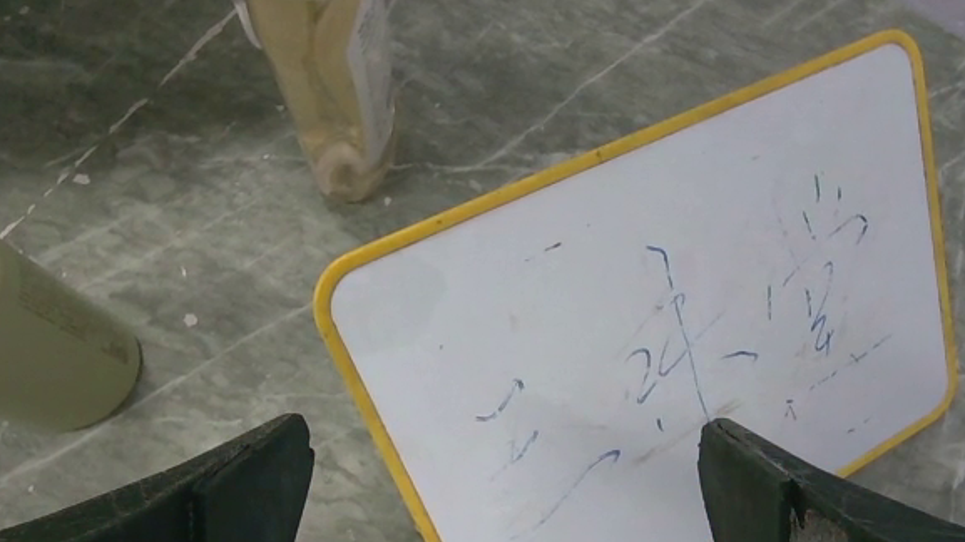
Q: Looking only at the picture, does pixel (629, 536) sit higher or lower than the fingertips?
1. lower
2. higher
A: 1
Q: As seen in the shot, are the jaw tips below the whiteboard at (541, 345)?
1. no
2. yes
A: 2
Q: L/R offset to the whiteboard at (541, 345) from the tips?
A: 0.8 centimetres right
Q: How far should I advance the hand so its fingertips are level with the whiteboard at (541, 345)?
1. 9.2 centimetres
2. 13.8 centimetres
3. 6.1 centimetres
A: 1
